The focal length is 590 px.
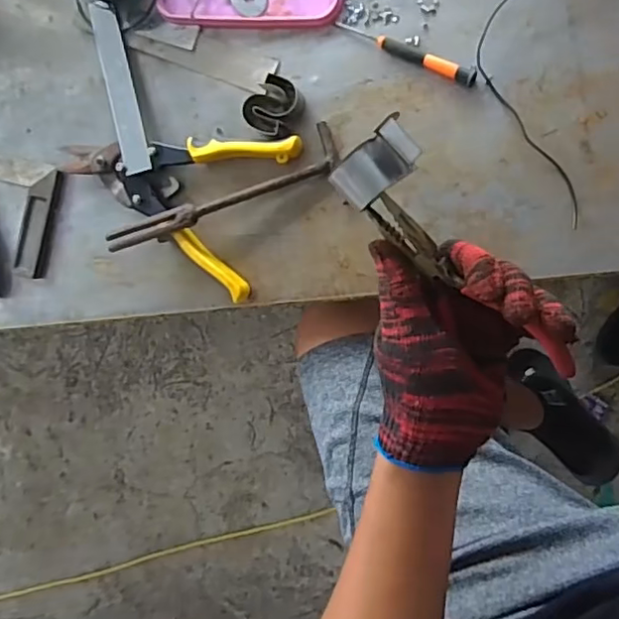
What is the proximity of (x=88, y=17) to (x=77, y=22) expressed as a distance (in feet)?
0.05

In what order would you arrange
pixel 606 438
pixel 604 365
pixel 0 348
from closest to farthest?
pixel 606 438, pixel 604 365, pixel 0 348

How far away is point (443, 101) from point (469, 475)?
0.34 meters

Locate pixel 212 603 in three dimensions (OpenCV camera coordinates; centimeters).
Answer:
(-20.0, 64.0, 145.8)

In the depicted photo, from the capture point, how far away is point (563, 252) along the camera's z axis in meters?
0.49

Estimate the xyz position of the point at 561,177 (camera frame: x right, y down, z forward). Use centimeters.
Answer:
(22.3, -11.7, 48.7)

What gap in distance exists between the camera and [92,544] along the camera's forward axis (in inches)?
60.26

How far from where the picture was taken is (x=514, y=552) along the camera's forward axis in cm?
49.9

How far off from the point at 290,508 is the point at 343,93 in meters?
1.06

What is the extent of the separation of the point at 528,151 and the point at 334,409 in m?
0.30

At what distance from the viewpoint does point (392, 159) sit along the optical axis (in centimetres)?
31.9

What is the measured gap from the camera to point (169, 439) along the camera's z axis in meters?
1.46

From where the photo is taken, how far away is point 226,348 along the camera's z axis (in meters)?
1.40

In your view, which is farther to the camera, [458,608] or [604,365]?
[604,365]

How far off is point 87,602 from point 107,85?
4.365 ft

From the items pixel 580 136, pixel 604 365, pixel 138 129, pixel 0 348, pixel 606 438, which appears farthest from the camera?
pixel 0 348

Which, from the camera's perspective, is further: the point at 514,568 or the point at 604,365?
the point at 604,365

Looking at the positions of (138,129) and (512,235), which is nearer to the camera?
(512,235)

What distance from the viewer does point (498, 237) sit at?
1.660ft

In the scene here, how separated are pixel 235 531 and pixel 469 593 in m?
1.01

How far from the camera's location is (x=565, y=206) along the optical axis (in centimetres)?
48.9

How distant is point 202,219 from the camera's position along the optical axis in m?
0.58

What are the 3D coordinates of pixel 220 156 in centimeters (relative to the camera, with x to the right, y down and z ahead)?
(-7.9, -14.5, 55.2)
